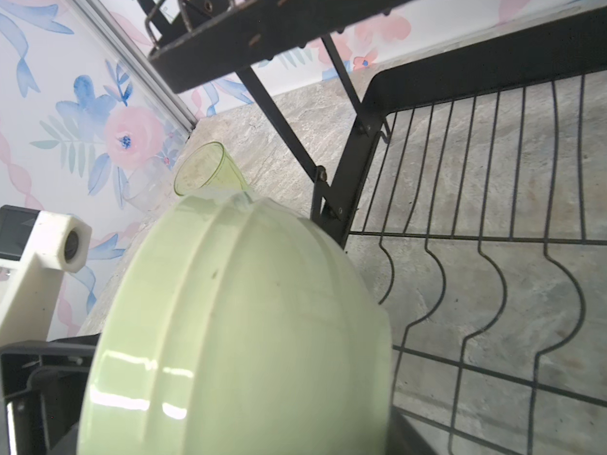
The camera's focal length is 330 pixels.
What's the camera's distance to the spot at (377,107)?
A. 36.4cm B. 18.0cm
A
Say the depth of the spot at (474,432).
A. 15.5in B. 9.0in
B
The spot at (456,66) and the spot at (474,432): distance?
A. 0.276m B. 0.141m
A
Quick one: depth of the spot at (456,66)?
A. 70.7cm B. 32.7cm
B
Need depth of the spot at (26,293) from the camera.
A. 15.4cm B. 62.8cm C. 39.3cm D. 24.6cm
A
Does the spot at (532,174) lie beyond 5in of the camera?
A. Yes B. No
A
